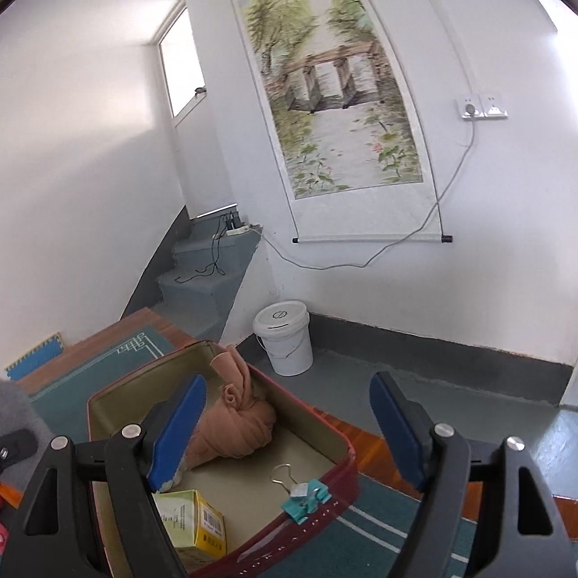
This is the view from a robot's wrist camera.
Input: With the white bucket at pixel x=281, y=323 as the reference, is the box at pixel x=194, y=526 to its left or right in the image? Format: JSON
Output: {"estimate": "left"}
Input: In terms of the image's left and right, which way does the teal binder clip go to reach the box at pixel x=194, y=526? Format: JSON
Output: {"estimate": "left"}
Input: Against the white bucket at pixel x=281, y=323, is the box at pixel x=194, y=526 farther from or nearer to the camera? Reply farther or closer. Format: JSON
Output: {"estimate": "closer"}
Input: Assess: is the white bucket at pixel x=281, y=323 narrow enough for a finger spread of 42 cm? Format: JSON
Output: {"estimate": true}
